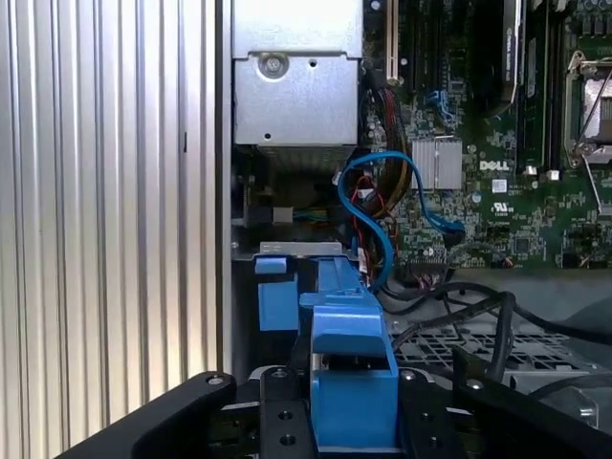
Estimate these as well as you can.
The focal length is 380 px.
Q: Of the spot at pixel column 209, row 186 and the spot at pixel column 262, row 289, which sits deeper in the scene? Reply in plain English.
A: Ranking the spot at pixel column 209, row 186 and the spot at pixel column 262, row 289 by depth, the farther comes out as the spot at pixel column 209, row 186.
Q: Tell which is farther away: the spot at pixel column 175, row 203 or the spot at pixel column 351, row 328. Reply in plain English.
A: In terms of distance to the camera, between the spot at pixel column 175, row 203 and the spot at pixel column 351, row 328 the larger belongs to the spot at pixel column 175, row 203.
Q: For this image, determine the depth of the spot at pixel column 406, row 100. Answer in cm. Reply in plain English.
A: The spot at pixel column 406, row 100 sits 33.2 cm from the camera.
Q: Is it the spot at pixel column 365, row 199 or the spot at pixel column 122, row 255 that's farther from the camera? Reply in plain English.
A: Looking at the spot at pixel column 365, row 199 and the spot at pixel column 122, row 255, the one further back is the spot at pixel column 122, row 255.
Q: distance from the spot at pixel column 175, row 203 to the spot at pixel column 262, row 289? Answer in cm. Reply in plain English.
A: The segment joining the spot at pixel column 175, row 203 and the spot at pixel column 262, row 289 has a length of 19.0 cm.
